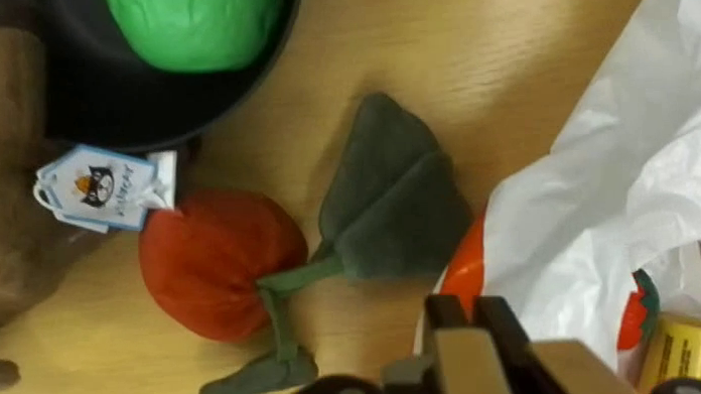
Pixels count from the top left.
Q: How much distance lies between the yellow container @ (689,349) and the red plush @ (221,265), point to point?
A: 241 mm
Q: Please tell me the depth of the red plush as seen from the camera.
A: 347 mm
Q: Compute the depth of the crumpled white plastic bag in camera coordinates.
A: 277 mm
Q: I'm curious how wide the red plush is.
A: 59 mm
